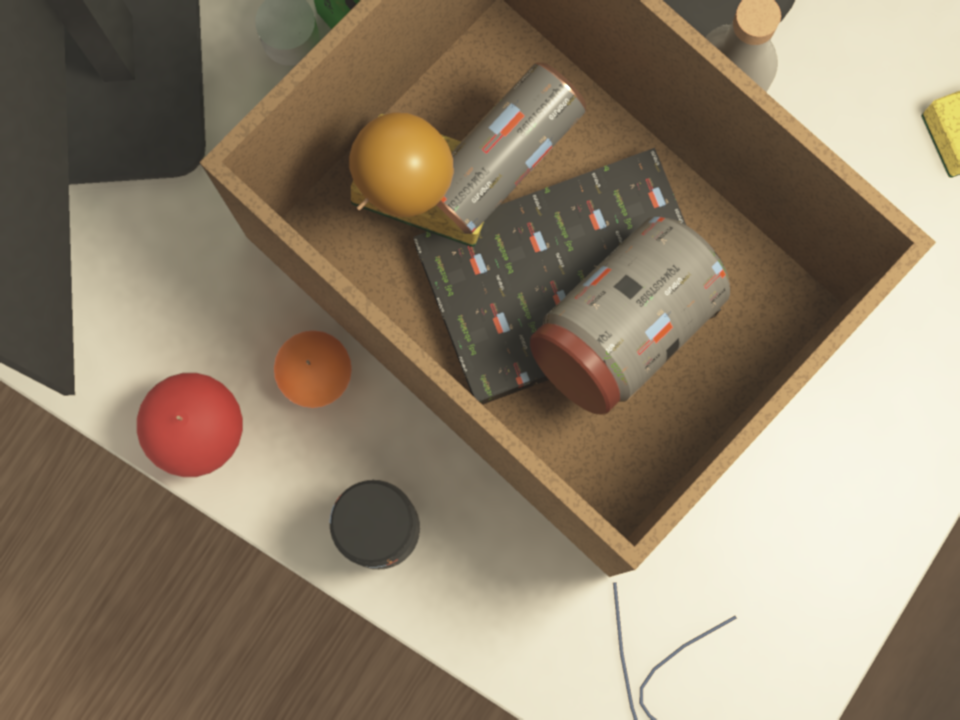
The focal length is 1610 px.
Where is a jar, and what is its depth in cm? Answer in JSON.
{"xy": [630, 314], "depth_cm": 115.8}
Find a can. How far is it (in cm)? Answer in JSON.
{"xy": [509, 145], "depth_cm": 118.4}
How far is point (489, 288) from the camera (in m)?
1.26
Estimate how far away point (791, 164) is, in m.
1.14
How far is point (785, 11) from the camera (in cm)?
132.0
